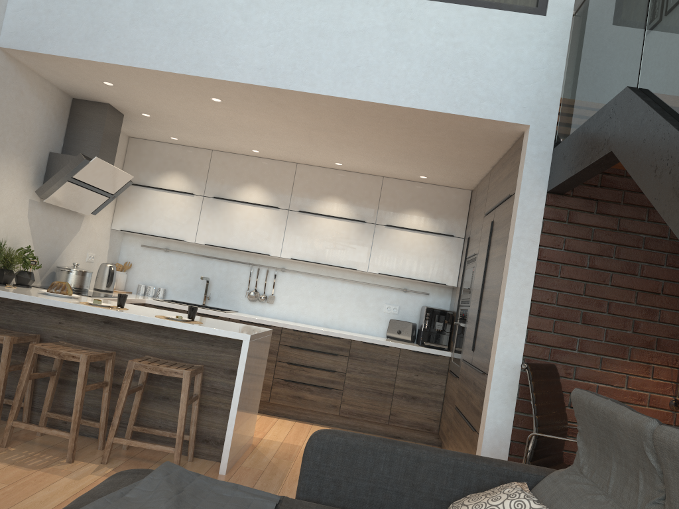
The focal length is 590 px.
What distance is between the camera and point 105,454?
3.37 m

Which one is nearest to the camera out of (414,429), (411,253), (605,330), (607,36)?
(607,36)

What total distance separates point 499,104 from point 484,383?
1.73 metres

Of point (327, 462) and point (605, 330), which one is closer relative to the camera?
point (327, 462)

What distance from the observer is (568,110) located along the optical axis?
3543 mm

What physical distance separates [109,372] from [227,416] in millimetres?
781

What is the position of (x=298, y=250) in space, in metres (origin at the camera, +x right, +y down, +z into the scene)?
(-0.40, -0.04, 5.72)

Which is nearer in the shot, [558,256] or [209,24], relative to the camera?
[558,256]

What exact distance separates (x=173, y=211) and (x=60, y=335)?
2174mm

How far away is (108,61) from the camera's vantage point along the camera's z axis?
12.4 ft

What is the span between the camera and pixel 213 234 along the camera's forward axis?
19.0 feet

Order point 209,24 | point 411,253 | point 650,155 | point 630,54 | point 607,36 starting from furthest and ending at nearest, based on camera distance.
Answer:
point 411,253 → point 209,24 → point 607,36 → point 630,54 → point 650,155

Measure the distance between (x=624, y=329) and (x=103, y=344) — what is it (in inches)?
128

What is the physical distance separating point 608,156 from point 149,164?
4.49 metres

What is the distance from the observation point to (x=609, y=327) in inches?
137

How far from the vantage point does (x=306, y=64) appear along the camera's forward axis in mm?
3710

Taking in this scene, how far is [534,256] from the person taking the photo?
3.53 metres

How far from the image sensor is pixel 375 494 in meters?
2.20

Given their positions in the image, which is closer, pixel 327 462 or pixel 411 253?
pixel 327 462

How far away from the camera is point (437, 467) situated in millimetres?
2200

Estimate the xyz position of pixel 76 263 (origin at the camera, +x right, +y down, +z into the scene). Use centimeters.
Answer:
(-221, 8, 493)

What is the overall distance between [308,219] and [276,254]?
466 millimetres

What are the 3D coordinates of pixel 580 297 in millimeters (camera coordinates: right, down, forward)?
(1435, 255, 3500)
